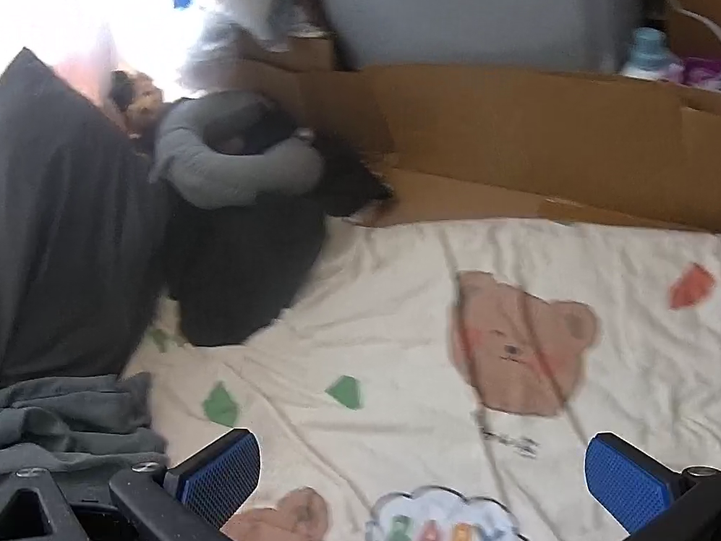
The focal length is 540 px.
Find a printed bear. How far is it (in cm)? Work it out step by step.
Position in the image: (519, 346)
Endpoints: (450, 329), (583, 371)
Size in the image = √((583 − 450)² + (371 − 329)²) = 139 px
Physical size ≈ 18.0 cm
Depth = focal length × physical size ÷ size in the image = 540 × 18.0 ÷ 139 = 69.9 cm
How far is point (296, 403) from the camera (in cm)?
69.9
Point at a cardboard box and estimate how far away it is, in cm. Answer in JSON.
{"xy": [467, 141], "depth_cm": 84.9}
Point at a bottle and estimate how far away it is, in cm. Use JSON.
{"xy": [652, 63], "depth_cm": 65.3}
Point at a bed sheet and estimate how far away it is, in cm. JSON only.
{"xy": [423, 406], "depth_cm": 65.3}
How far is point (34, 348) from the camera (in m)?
0.67
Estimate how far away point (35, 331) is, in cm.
67.2
